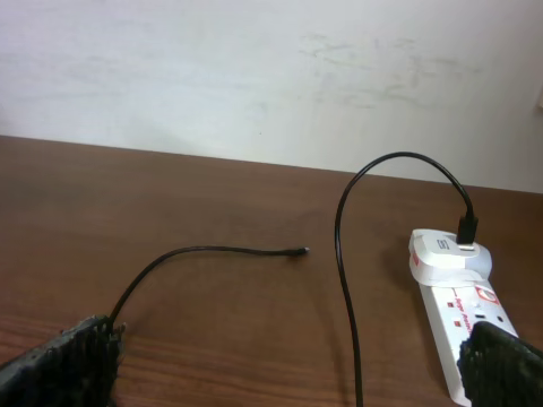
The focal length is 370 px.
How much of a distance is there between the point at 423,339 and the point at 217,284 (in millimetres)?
195

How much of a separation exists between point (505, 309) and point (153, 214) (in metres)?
0.409

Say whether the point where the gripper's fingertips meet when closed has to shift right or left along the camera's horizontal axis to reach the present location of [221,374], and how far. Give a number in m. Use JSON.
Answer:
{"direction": "left", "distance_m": 0.043}

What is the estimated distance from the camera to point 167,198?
0.510 m

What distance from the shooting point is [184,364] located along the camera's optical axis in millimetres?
282

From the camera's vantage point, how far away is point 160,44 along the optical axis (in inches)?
22.15

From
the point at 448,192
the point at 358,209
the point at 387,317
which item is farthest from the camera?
the point at 448,192

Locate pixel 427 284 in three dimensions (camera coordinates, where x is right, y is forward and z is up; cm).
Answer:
(14.4, 33.0, -7.5)

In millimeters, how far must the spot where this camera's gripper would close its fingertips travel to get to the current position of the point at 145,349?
238

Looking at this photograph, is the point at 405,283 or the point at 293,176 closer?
the point at 405,283

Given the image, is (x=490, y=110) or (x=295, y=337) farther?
(x=490, y=110)

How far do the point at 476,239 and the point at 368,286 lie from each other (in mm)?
190

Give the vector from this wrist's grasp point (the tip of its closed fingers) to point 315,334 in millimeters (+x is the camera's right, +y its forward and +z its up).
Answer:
(32, 217, -77)

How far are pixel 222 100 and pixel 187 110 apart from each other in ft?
0.206

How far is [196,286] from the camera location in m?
0.358

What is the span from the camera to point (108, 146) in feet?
2.160

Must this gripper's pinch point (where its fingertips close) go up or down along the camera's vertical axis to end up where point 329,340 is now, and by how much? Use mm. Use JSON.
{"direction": "down", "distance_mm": 81}

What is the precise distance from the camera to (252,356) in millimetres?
290

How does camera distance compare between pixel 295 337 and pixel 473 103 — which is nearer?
pixel 295 337

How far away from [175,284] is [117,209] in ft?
0.562

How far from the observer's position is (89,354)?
0.085 metres

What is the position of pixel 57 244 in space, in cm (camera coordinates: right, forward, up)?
(-23.0, 40.8, -4.4)

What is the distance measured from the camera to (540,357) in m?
0.068

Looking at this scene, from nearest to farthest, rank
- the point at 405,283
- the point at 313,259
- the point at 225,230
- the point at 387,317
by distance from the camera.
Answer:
1. the point at 387,317
2. the point at 405,283
3. the point at 313,259
4. the point at 225,230

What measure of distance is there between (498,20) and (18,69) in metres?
0.731

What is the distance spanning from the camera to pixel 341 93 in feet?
1.818

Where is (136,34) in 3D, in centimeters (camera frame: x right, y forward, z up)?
(-20.2, 56.1, 25.4)
